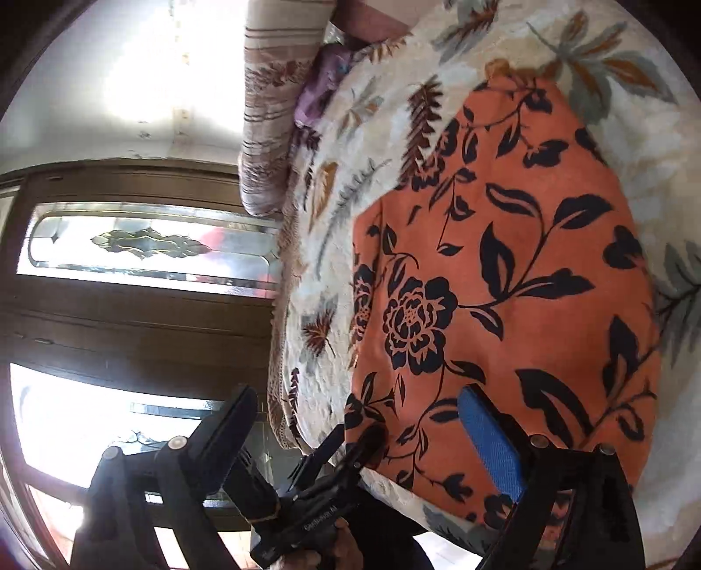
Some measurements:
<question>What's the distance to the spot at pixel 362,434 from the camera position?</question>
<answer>Its depth is about 21.4 centimetres.</answer>
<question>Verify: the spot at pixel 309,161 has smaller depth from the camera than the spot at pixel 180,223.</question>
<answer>Yes</answer>
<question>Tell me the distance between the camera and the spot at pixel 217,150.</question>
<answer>98.3 centimetres from the camera.</answer>
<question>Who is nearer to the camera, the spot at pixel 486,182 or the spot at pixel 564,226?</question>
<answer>The spot at pixel 564,226, I think.</answer>
